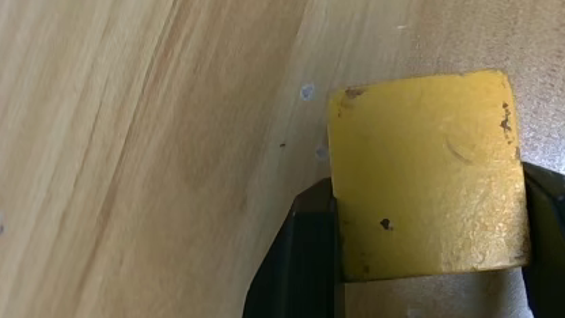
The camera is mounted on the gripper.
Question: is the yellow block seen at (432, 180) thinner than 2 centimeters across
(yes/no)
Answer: no

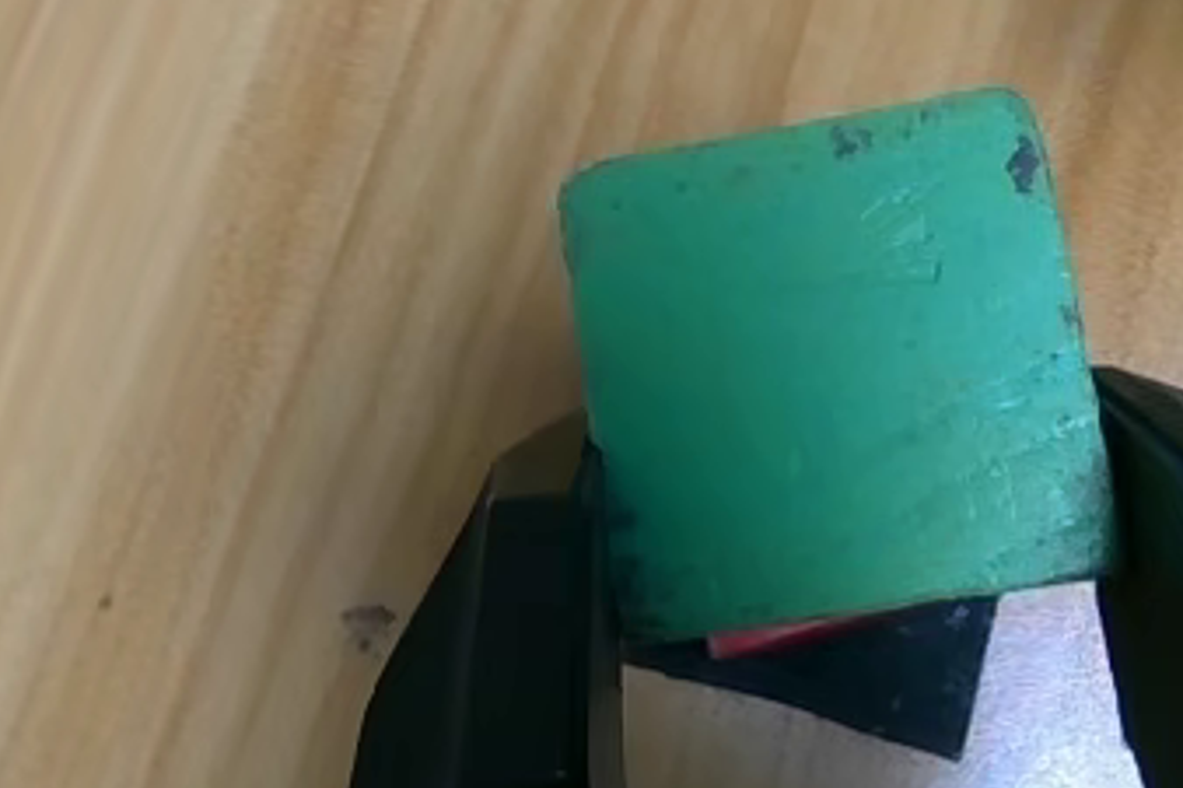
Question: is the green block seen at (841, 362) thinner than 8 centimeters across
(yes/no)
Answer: yes

